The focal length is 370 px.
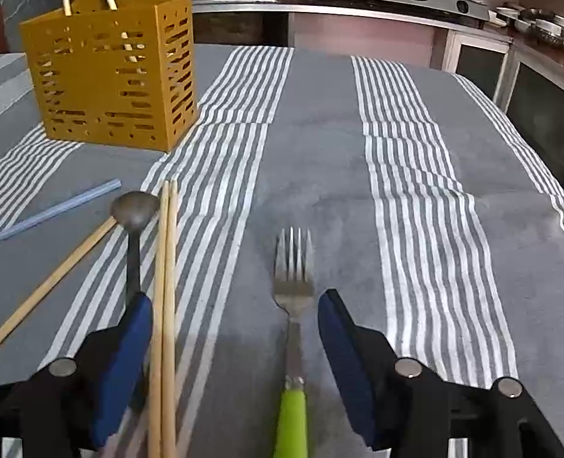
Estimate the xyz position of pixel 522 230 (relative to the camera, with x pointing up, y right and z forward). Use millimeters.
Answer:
(-5, 188, 240)

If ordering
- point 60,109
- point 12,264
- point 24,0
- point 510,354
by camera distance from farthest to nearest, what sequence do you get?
point 24,0
point 60,109
point 12,264
point 510,354

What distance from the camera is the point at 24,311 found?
0.169 metres

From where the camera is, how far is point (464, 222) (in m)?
0.248

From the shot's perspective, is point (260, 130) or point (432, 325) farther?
point (260, 130)

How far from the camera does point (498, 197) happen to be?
0.267 metres

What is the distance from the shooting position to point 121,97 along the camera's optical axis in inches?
10.75

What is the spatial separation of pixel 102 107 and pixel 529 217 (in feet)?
1.231

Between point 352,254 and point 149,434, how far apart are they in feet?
0.508

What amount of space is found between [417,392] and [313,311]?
0.124 metres

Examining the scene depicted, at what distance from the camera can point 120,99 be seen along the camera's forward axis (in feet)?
0.901

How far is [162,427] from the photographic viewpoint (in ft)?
0.461

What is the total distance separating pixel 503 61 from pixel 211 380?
1533mm

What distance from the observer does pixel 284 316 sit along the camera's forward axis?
19.3 centimetres

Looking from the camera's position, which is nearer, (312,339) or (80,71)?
(312,339)

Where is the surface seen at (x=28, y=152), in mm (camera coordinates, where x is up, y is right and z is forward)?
(73, -248, 292)

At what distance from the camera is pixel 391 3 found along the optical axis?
104.0cm

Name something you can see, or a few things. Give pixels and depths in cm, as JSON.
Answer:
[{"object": "blue spoon", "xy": [18, 230], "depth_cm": 21.6}, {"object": "single chopstick", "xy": [42, 286], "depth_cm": 18.3}, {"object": "dark metal spoon", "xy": [134, 227], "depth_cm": 23.1}, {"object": "yellow perforated utensil holder", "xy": [113, 84], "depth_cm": 26.6}, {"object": "green handle", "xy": [292, 405], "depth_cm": 15.0}]
